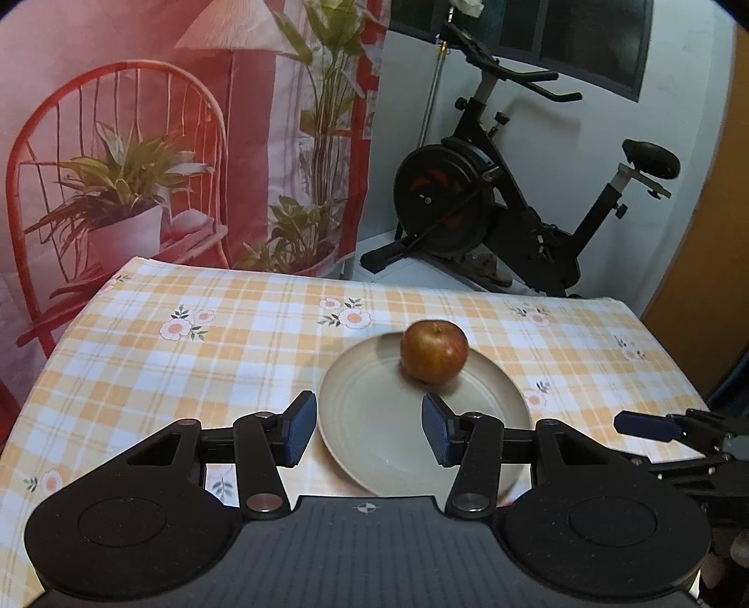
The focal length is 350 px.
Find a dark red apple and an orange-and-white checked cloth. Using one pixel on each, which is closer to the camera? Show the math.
Dark red apple: at (433, 347), depth ≈ 31.6 cm
Orange-and-white checked cloth: at (214, 347), depth ≈ 35.1 cm
Depths: 31.6 < 35.1
Closer: dark red apple
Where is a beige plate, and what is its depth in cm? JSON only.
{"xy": [368, 404], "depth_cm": 31.5}
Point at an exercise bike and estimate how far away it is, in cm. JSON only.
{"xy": [448, 212], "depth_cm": 132.9}
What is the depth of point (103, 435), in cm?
23.9
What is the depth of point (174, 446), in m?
0.084
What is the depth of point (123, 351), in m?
0.320
